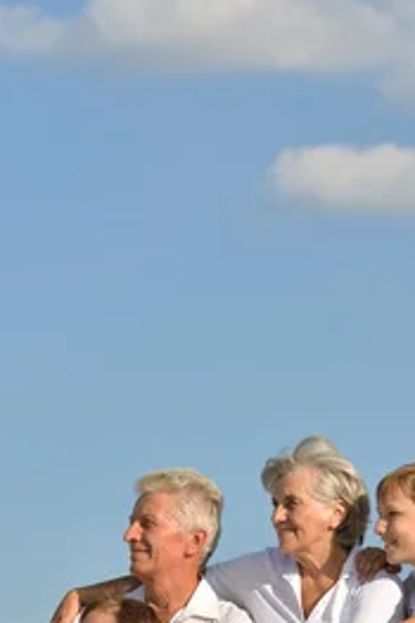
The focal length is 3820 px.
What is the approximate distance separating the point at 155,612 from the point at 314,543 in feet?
2.77

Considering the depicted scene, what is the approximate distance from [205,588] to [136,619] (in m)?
0.73

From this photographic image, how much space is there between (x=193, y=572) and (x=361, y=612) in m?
0.69

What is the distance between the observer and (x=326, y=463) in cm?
1483

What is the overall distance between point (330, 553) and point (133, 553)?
80 centimetres

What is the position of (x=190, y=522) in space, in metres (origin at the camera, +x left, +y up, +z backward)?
(0.06, -0.81, -14.68)

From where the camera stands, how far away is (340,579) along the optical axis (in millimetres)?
14881

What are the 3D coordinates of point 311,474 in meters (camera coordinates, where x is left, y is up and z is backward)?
(-0.40, -0.63, -14.74)

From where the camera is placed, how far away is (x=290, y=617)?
1488 centimetres

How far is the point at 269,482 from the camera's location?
14893mm

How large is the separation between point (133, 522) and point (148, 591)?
10.8 inches

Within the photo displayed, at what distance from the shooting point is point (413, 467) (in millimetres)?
14342

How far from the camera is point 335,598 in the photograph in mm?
14785

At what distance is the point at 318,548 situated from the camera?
14.8 metres

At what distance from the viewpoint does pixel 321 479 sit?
14.7 meters

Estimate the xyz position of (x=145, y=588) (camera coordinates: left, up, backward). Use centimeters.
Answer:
(24, -107, -1466)

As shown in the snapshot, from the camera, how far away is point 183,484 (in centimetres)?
1478

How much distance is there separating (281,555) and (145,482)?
71 centimetres
